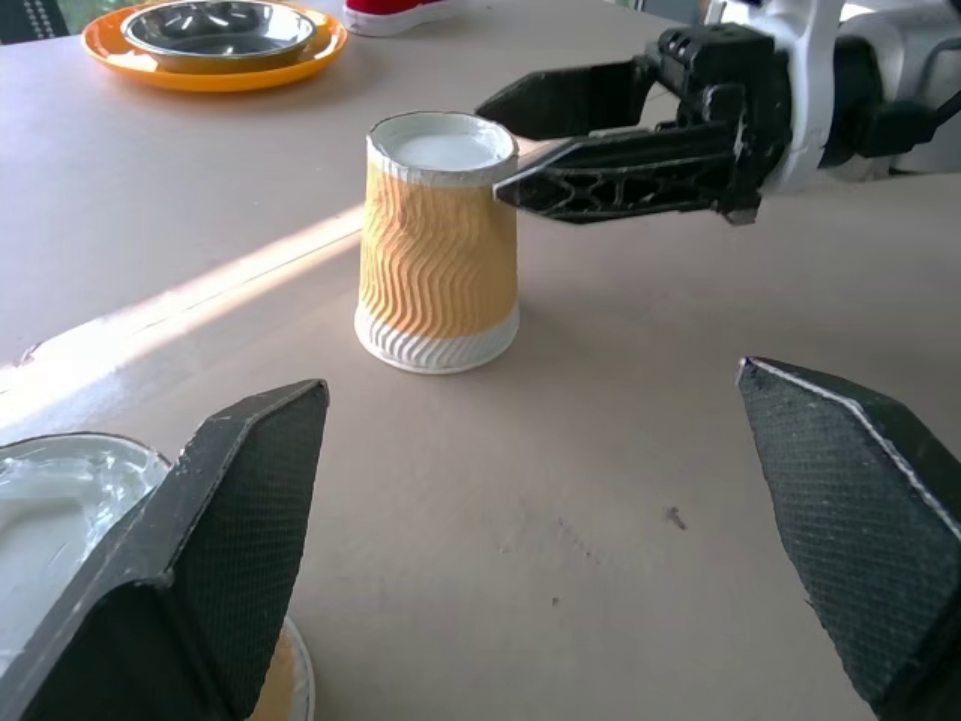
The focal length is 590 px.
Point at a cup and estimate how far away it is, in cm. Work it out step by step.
Position in the image: (439, 248)
Endpoints: (436, 113), (436, 373)
Span in the image = 373 - 113 = 260 px
Actual span ≈ 10.6 cm
Depth = focal length * actual span / span in the image = 590 * 10.6 / 260 = 24.1 cm
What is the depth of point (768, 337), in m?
0.290
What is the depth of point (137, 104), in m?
0.449
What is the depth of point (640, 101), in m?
0.266
